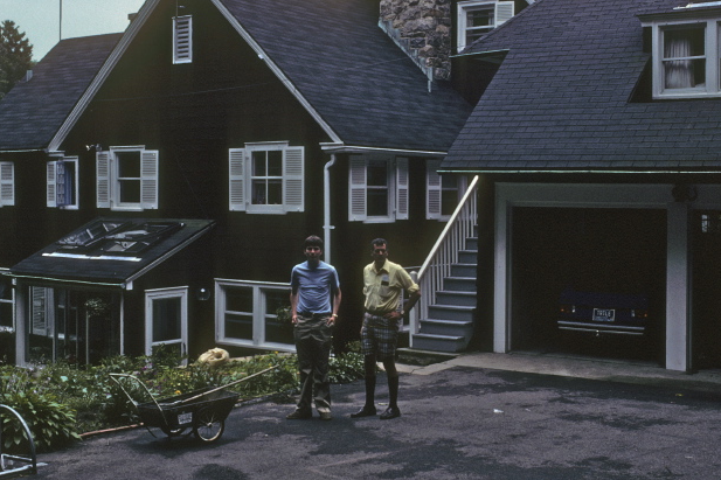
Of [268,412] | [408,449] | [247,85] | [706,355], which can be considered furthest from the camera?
[247,85]

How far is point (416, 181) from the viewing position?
889 inches

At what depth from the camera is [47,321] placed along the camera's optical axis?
2604cm

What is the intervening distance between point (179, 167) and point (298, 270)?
1168cm

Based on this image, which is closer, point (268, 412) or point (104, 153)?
point (268, 412)

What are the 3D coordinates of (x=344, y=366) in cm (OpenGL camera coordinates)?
(-25, -196, -1519)

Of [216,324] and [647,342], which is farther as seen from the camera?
[216,324]

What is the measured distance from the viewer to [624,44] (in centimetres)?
1754

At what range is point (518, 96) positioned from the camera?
1736 centimetres

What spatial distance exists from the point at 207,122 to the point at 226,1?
2804 millimetres

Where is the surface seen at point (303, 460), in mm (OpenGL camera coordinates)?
(-594, -2301, -10267)

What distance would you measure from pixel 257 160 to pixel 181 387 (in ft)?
31.7

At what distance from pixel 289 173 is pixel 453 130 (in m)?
4.75

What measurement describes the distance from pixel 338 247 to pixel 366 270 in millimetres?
8022

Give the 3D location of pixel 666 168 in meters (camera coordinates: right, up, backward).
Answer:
(4.65, 1.08, -14.56)

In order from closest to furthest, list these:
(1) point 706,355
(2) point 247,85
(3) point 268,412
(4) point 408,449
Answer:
(4) point 408,449, (3) point 268,412, (1) point 706,355, (2) point 247,85

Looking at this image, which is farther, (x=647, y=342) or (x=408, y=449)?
(x=647, y=342)

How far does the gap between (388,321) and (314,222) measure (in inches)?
346

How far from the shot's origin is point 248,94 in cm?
2168

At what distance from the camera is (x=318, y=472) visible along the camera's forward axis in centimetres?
978

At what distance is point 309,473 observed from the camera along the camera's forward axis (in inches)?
384

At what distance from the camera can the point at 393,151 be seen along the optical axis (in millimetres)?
20771

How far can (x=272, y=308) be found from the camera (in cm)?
2173
